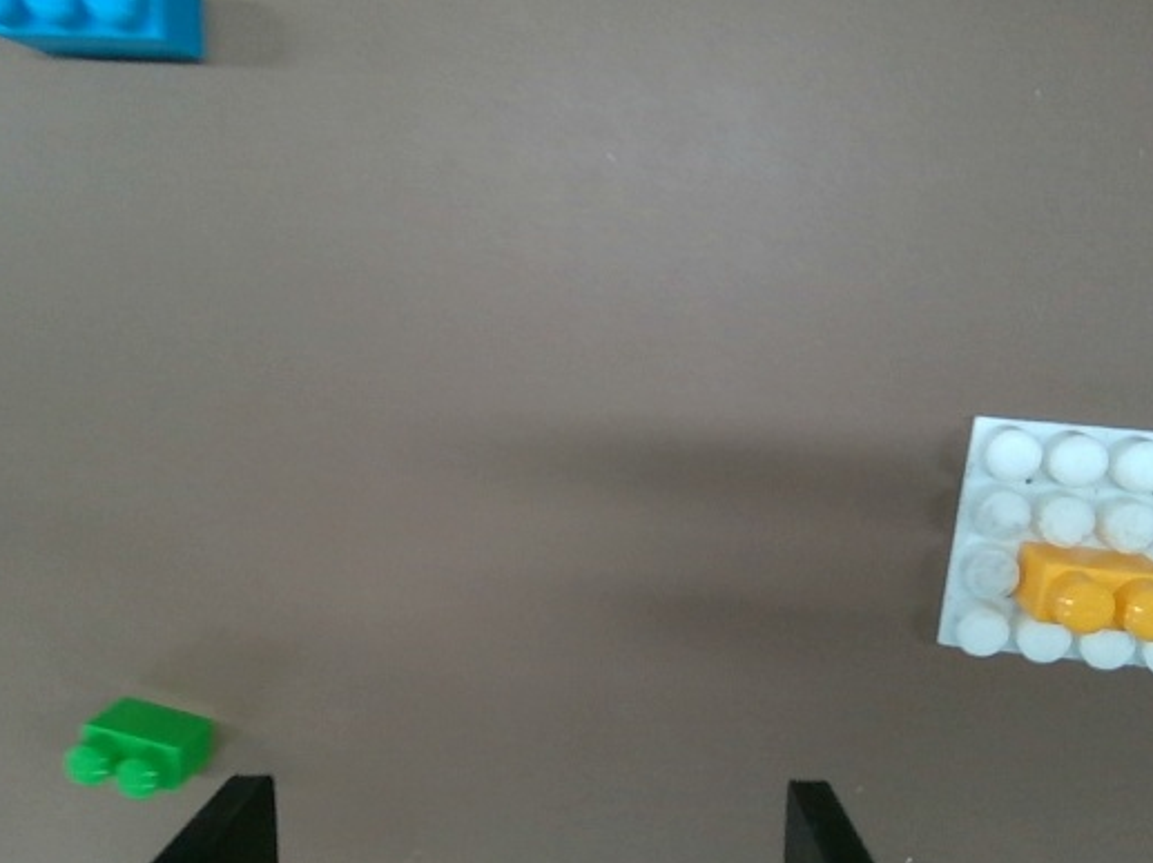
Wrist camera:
Moving the block seen at (x=1096, y=596) over to the blue three-stud brick seen at (x=88, y=7) requires a horizontal shift in the frame to the left.
Left/right direction to push the green two-stud brick seen at (x=141, y=748) to the block seen at (x=1096, y=596): right.
Vertical direction of the green two-stud brick seen at (x=141, y=748) from the blue three-stud brick seen at (x=88, y=7) in the frame: down
Toward the block seen at (x=1096, y=596), the green two-stud brick seen at (x=141, y=748) must move in the image in this vertical direction: up.
